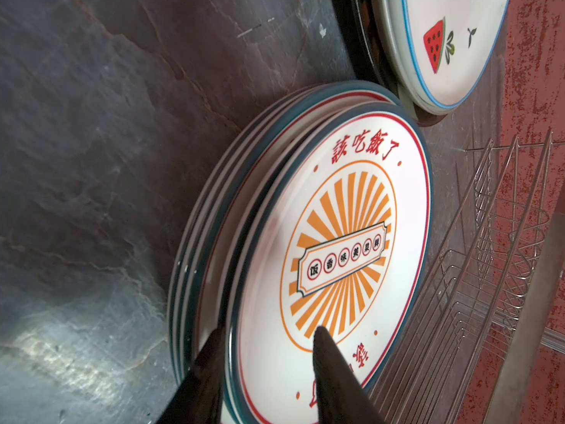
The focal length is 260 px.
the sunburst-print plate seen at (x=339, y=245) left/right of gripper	right
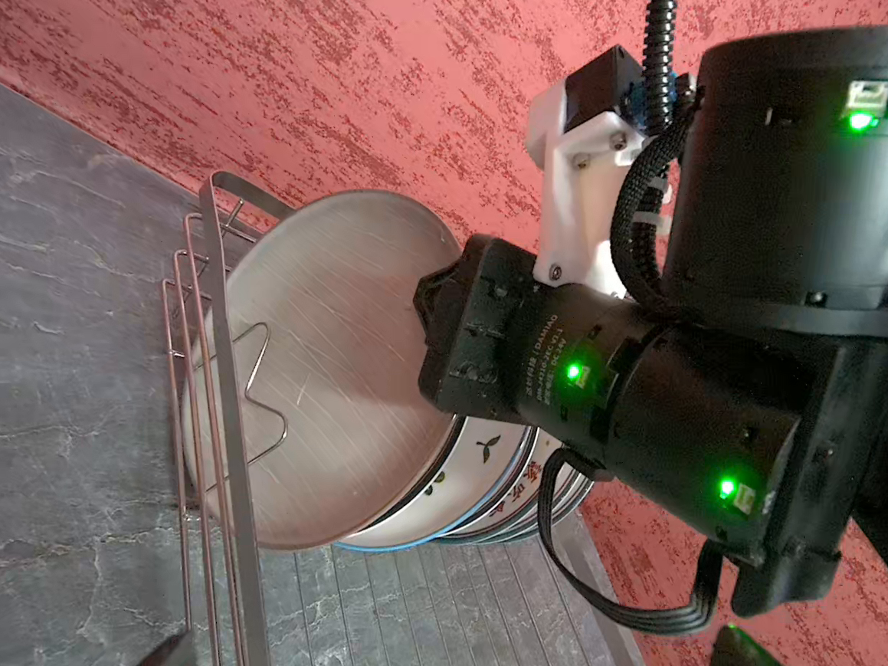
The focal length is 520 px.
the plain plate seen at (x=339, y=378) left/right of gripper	left
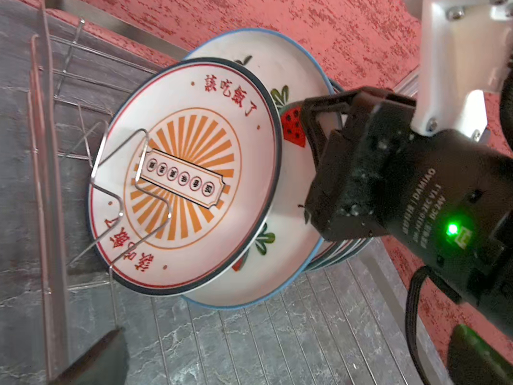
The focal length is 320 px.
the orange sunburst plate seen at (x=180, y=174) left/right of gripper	left
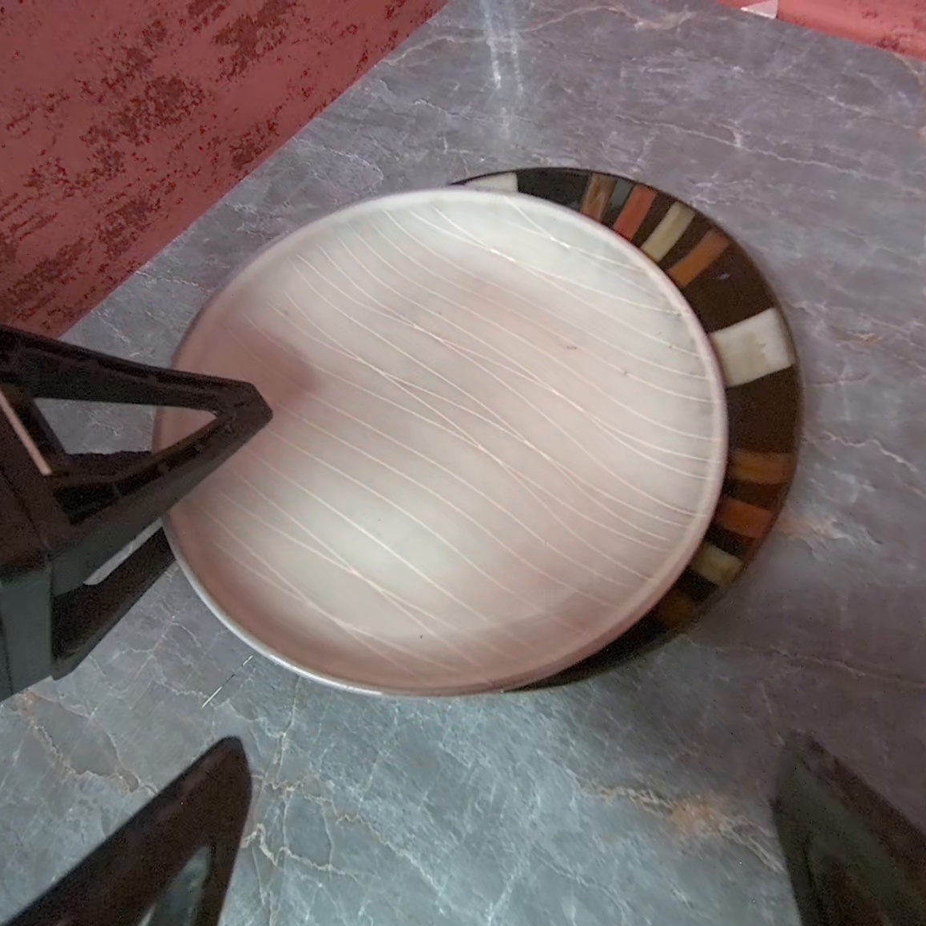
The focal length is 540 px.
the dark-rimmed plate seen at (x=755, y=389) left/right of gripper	right
